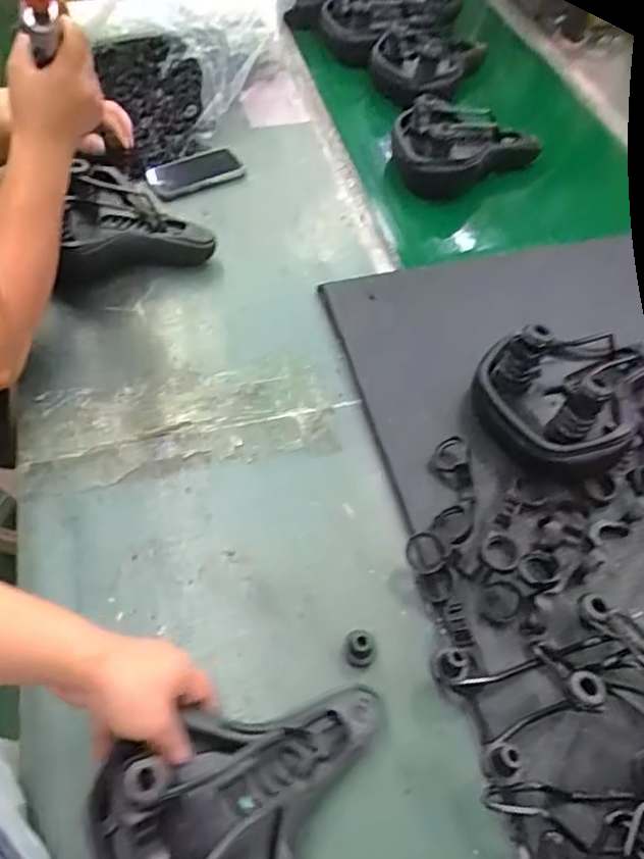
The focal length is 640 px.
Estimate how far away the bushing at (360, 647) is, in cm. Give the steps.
Edges: (360, 630), (360, 669)
True span ≈ 3.8 cm
Span in pixels = 669 − 630 = 39 px
Depth = focal length × true span ÷ span in pixels = 640 × 3.8 ÷ 39 = 62.4 cm
